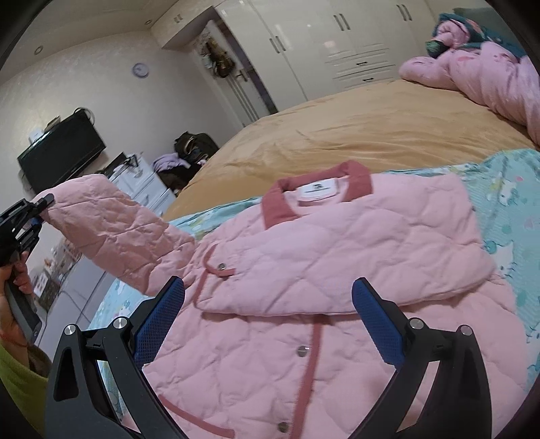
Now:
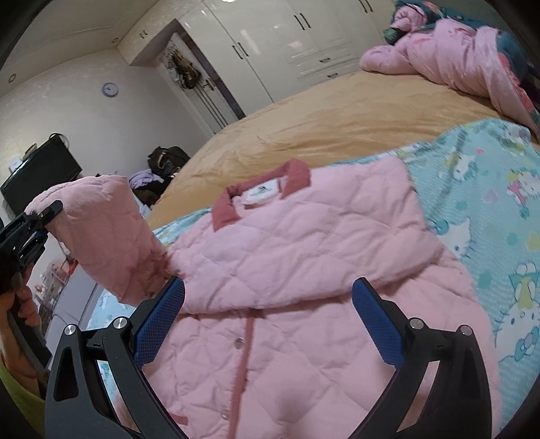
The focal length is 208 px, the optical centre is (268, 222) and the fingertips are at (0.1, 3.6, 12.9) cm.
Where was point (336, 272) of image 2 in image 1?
[414, 281]
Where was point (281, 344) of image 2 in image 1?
[355, 353]
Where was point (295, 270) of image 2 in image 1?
[373, 277]
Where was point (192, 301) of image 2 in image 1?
[247, 301]
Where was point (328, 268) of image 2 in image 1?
[406, 278]
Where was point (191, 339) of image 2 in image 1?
[240, 344]
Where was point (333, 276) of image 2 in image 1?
[411, 286]
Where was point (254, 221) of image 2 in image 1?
[320, 220]
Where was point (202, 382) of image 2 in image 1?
[255, 392]
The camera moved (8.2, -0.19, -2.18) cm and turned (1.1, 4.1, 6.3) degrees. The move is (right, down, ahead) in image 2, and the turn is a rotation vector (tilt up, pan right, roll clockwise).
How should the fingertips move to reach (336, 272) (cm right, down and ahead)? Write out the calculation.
Match in image 1: (414, 281)
Lens distortion: too large to triangulate
Depth by eye ≈ 20.8 cm
Right of the camera ≈ 7.2 cm
Down from the camera ≈ 5.3 cm
Offset = (right, down, depth) − fingertips = (7.2, 5.3, 20.8) − (0.1, 3.6, 12.9) = (7.1, 1.7, 7.9) cm
If I closed now, would that point be between the fingertips? no
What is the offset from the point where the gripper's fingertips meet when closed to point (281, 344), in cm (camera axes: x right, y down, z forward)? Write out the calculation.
Match in image 1: (355, 353)
Lens distortion: too large to triangulate
Depth by eye ≈ 20.9 cm
Right of the camera ≈ 1.5 cm
Down from the camera ≈ 14.1 cm
Offset = (right, down, depth) − fingertips = (1.5, 14.1, 20.9) − (0.1, 3.6, 12.9) = (1.4, 10.5, 8.0) cm
If I closed now, would that point be between the fingertips? no
